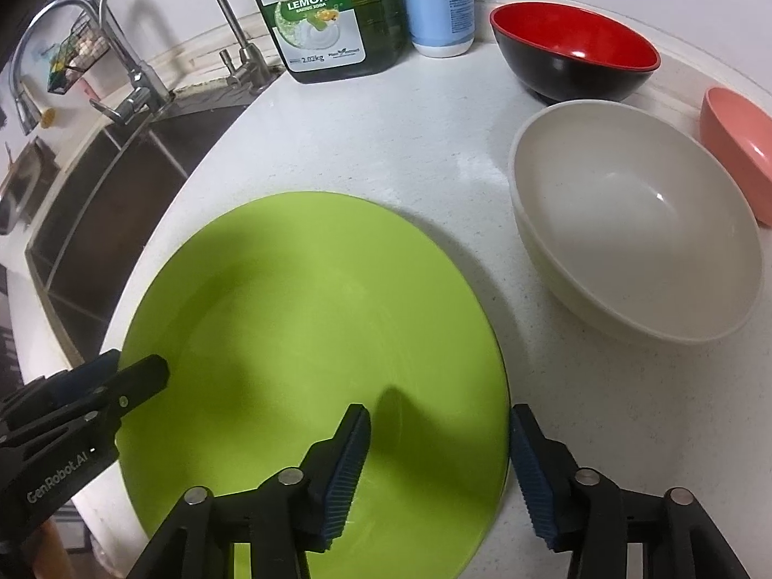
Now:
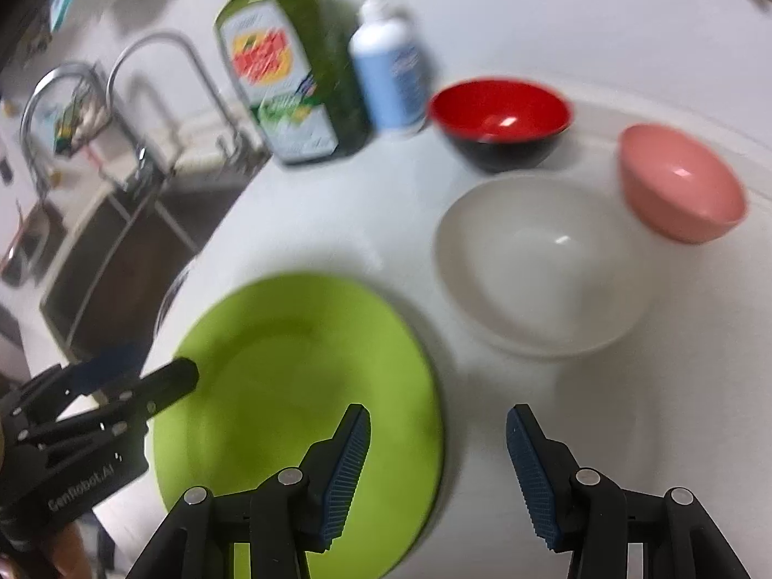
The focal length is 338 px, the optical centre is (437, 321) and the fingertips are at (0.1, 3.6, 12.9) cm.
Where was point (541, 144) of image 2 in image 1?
[618, 83]
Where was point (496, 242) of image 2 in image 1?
[580, 179]
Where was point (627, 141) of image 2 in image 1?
[712, 100]
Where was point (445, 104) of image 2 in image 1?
[507, 19]
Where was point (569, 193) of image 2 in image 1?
[668, 135]
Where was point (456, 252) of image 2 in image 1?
[534, 181]
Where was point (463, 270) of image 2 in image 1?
[540, 207]
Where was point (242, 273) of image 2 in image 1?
[234, 198]
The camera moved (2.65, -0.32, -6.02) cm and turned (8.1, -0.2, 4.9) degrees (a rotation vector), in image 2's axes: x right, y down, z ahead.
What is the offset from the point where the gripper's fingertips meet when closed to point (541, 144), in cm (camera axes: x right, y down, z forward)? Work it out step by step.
Match in image 1: (618, 83)
Lens distortion: too large to triangulate
Depth by eye ≈ 21.7 cm
Right of the camera ≈ 7.7 cm
Down from the camera ≈ -13.1 cm
Offset = (right, down, depth) - fingertips = (7.7, -13.1, 21.7) - (0.1, 3.6, 12.9) = (7.6, -16.7, 8.8) cm
Between the fingers? no
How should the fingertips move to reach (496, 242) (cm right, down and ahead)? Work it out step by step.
Match in image 1: (580, 179)
Lens distortion: too large to triangulate
Depth by eye ≈ 22.6 cm
Right of the camera ≈ 4.1 cm
Down from the camera ≈ -5.4 cm
Offset = (right, down, depth) - fingertips = (4.1, -5.4, 22.6) - (0.1, 3.6, 12.9) = (4.0, -9.0, 9.7) cm
Between the fingers? no
